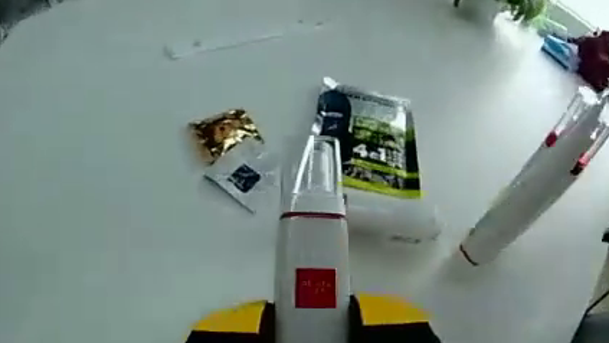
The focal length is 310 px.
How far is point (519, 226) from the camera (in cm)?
15.5
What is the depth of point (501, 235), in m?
0.166
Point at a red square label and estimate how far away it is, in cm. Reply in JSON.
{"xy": [313, 303], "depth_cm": 9.6}
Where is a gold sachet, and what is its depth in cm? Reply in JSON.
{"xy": [220, 133], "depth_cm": 30.7}
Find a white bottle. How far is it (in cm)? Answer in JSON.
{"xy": [392, 216], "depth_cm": 22.5}
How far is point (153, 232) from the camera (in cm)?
22.6
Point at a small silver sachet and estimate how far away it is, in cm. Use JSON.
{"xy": [242, 176], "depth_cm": 27.1}
